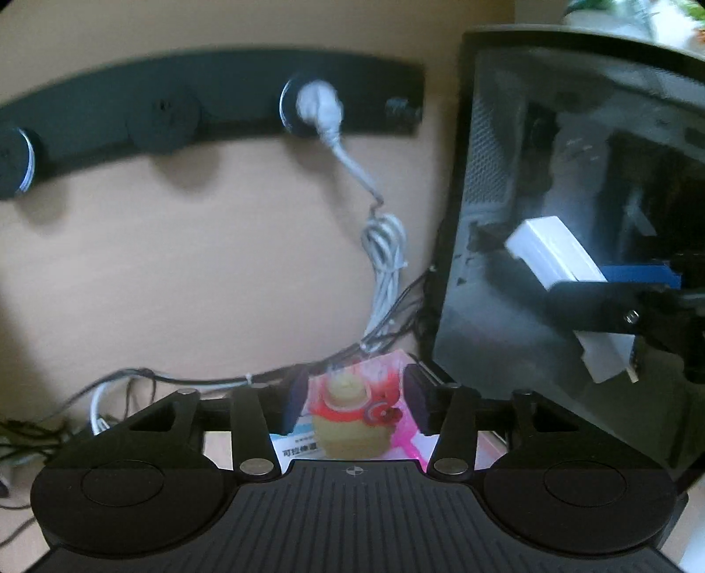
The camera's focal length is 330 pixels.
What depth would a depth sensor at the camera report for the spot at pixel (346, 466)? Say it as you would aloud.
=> Six centimetres.
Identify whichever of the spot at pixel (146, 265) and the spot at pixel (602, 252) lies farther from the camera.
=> The spot at pixel (146, 265).
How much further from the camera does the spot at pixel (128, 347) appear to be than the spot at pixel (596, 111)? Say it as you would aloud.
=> Thirteen centimetres.
